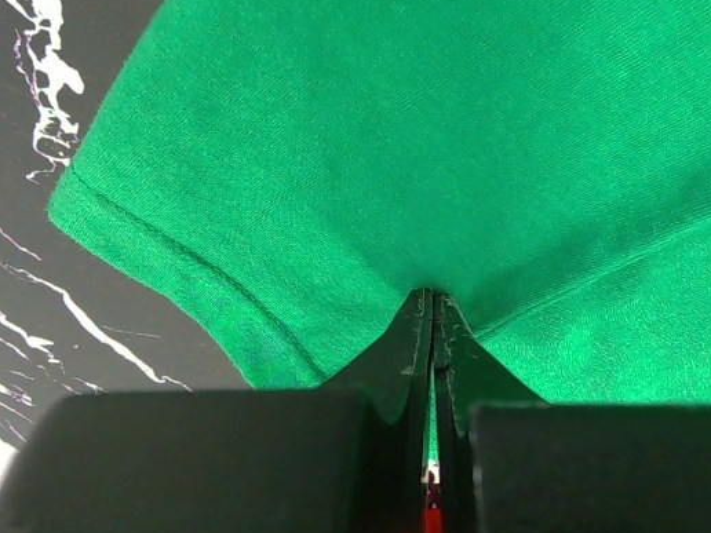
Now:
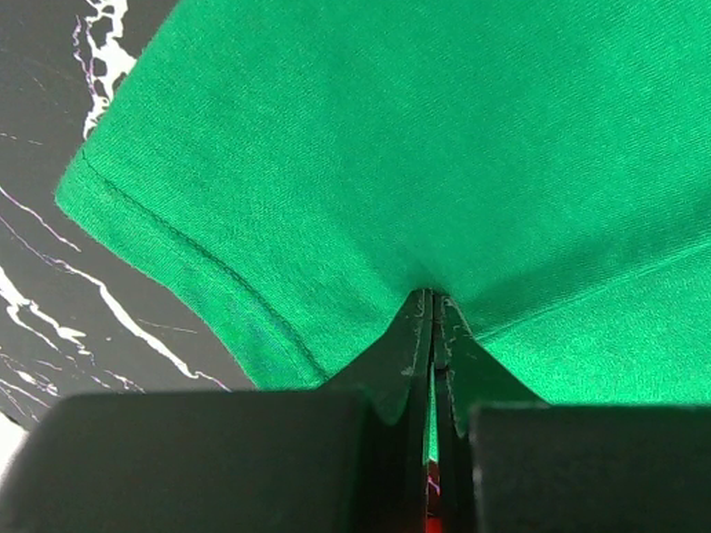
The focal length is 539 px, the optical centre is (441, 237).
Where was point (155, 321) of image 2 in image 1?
[118, 327]
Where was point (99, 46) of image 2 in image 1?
[40, 58]
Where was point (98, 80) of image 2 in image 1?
[42, 92]
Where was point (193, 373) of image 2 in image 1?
[160, 378]
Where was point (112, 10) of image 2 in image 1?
[48, 23]
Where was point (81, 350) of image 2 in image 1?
[51, 359]
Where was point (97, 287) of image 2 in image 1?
[60, 295]
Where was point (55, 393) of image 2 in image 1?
[30, 403]
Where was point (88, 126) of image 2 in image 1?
[37, 136]
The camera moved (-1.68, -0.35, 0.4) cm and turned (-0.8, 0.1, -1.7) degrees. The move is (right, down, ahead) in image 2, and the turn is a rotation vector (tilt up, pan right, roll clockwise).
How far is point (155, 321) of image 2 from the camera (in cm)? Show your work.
Same point in image 1: (118, 327)
Lens distortion: small
Corrected for the turn = (118, 327) rotated by (0.8, -0.1, 1.7) degrees = (115, 310)
Disparity in x = 115 - 155 = -40 px
Pixels from centre = 115 - 441 = -326 px
Depth = (focal length * move right - pixels from centre * move ahead) / disparity = (539 * (-1.68) - (-326) * 0.4) / (-40) = (-905.52 - (-130.4)) / (-40) = -775.12 / (-40) = 19.4 cm
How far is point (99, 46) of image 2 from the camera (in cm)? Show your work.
Same point in image 1: (40, 58)
Lens distortion: small
Corrected for the turn = (40, 58) rotated by (0.8, -0.1, 1.7) degrees = (42, 37)
Disparity in x = 42 - 99 = -57 px
Pixels from centre = 42 - 441 = -399 px
Depth = (focal length * move right - pixels from centre * move ahead) / disparity = (539 * (-1.68) - (-399) * 0.4) / (-57) = (-905.52 - (-159.6)) / (-57) = -745.92 / (-57) = 13.1 cm
